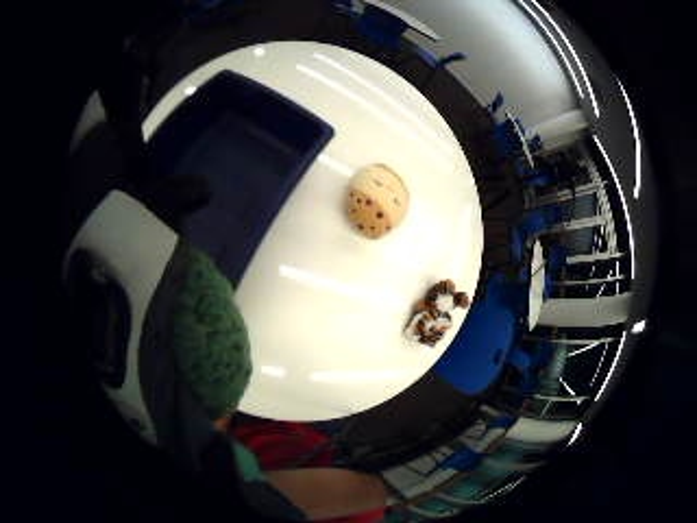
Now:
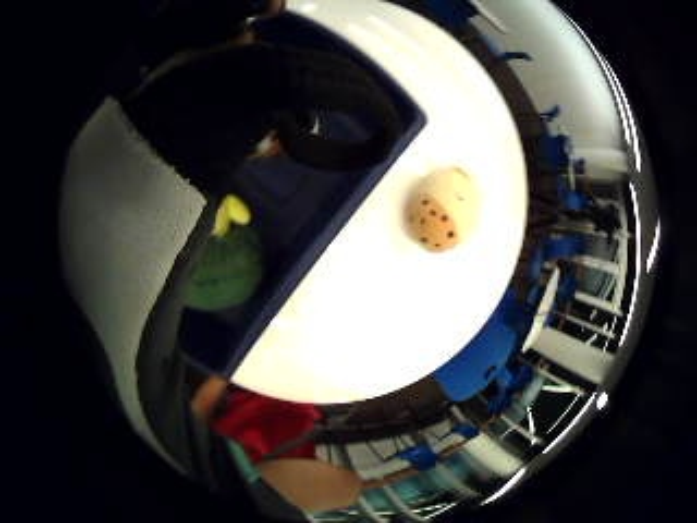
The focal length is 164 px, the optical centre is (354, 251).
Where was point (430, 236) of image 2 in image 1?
[364, 221]
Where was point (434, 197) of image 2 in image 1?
[357, 188]
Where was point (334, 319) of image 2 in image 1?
[300, 318]
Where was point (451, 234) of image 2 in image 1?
[380, 214]
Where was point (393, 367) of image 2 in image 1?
[380, 367]
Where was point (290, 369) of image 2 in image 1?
[271, 381]
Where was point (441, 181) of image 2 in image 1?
[362, 175]
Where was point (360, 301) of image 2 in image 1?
[321, 297]
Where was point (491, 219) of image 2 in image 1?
[435, 203]
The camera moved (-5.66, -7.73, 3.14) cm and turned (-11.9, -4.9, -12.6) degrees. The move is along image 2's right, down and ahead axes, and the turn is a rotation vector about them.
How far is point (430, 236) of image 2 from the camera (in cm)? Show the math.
Match in image 1: (364, 221)
Lens distortion: small
With the camera's turn undone = (364, 221) rotated by (11.9, 4.9, 12.6) degrees = (390, 188)
Disparity in y = 188 - 236 = -48 px
Pixels from centre = 188 - 251 = -63 px
Depth = (focal length × move down - pixels from centre × move ahead) / disparity = (164 × (-7.73) - (-63) × 3.14) / (-48) = (-1267.72 - (-197.82)) / (-48) = -1069.9 / (-48) = 22.3 cm
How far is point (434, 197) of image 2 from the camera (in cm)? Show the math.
Match in image 1: (357, 188)
Lens distortion: too large to triangulate
Estimated depth ≈ 21.2 cm
